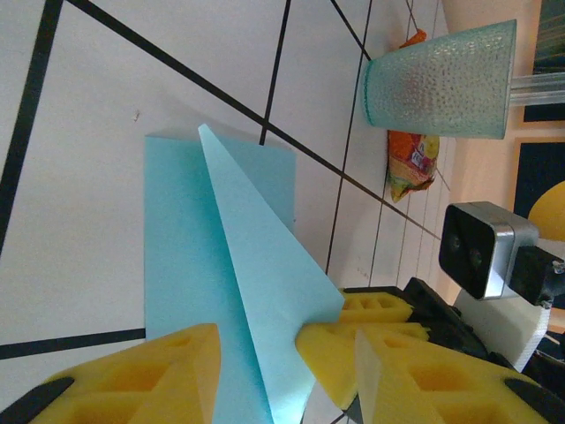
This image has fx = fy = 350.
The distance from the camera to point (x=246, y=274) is 152 millimetres.
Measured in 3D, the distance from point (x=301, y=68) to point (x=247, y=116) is 58 millimetres.
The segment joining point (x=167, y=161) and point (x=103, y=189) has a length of 27 millimetres.
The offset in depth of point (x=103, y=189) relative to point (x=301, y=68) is -89 millimetres.
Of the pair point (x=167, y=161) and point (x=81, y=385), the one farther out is point (x=167, y=161).
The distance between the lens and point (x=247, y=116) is 166 millimetres.
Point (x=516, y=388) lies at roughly 60 millimetres from the camera.
